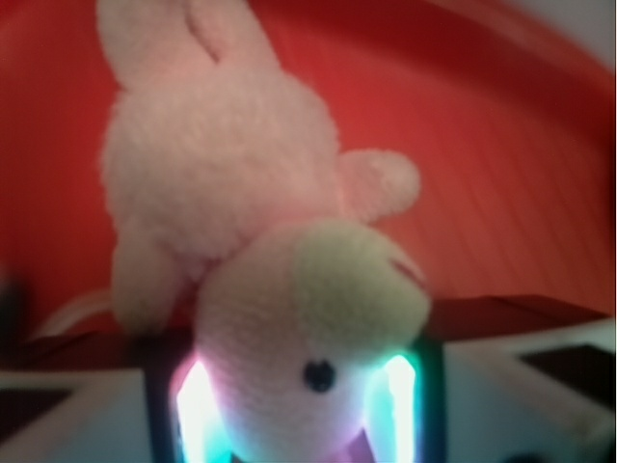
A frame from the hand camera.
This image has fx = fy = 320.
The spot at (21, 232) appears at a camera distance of three inches.
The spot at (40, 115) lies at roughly three inches from the camera.
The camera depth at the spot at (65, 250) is three inches.
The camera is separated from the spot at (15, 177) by three inches.
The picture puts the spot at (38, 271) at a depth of three inches.
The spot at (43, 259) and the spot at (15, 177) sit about one inch from each other.
